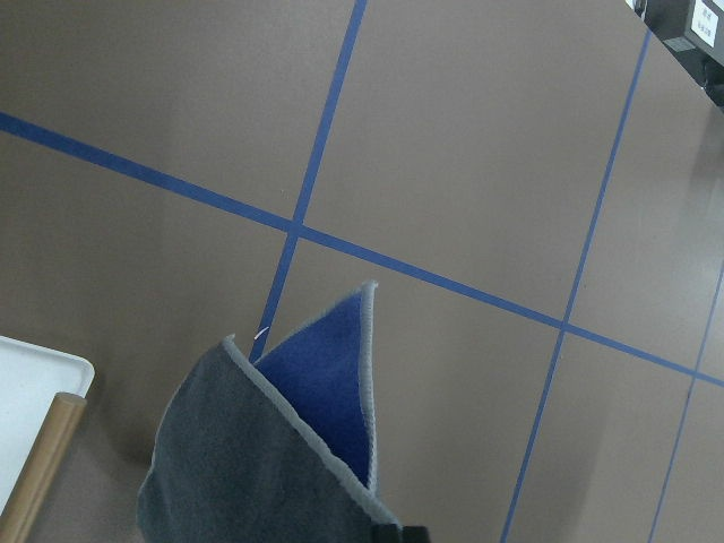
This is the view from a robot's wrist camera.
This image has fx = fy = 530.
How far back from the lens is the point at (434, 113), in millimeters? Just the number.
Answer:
497
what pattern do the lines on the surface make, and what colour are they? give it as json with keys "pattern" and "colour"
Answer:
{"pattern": "grid", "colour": "blue"}
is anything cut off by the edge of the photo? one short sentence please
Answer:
yes, some things are cut off by the edge.
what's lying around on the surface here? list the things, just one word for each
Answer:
cloth, tray, rod, box
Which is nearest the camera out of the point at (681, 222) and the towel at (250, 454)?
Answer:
towel at (250, 454)
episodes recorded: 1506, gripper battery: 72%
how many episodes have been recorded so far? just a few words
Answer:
1506 episodes
